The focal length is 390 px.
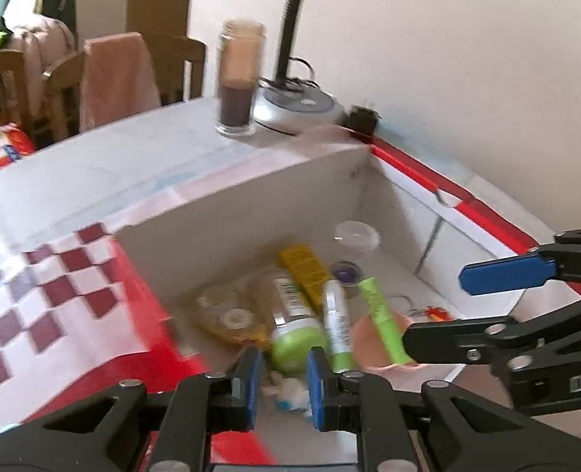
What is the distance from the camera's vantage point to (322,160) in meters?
0.362

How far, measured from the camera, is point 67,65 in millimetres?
745

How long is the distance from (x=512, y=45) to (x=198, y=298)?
0.649 metres

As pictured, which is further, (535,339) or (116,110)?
(116,110)

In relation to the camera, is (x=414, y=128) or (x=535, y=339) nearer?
(x=535, y=339)

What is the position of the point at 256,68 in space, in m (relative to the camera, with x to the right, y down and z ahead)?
(-0.049, -0.246, 0.531)

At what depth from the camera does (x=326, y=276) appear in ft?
1.142

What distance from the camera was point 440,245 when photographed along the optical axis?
1.201 feet

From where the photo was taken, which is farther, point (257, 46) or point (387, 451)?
point (257, 46)

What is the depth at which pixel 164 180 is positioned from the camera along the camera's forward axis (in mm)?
477

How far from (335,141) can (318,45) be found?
1.120 feet

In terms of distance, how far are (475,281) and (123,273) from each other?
0.700 feet

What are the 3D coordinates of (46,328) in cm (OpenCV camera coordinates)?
(-21.5, 7.8, 28.5)

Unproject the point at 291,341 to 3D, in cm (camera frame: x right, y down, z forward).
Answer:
(0.0, 7.7, 27.8)

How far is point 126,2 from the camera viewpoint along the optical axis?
5.485 ft

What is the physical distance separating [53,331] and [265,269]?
0.211m

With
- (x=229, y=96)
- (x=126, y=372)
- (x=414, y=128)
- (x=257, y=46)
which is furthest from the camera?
(x=414, y=128)

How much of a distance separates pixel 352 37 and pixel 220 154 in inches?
17.23

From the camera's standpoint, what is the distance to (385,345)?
0.312 m

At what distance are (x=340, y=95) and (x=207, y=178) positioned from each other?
0.475m

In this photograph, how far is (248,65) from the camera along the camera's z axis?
1.701 feet

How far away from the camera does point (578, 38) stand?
44.9cm

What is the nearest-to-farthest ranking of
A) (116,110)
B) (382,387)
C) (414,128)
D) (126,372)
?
(382,387) < (126,372) < (414,128) < (116,110)
